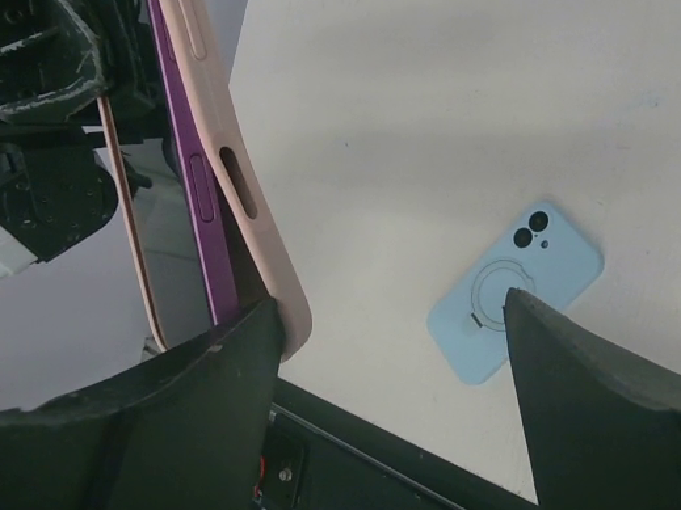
Suppose the purple phone gets nudged to the left in the picture; would it end up more centred?
no
After mirroring the image left-to-right, is the light-blue phone case seen at (558,264) on the right or left side?
left
Would the NumPy slice img[:, img.shape[1] // 2:] include the purple phone?
no
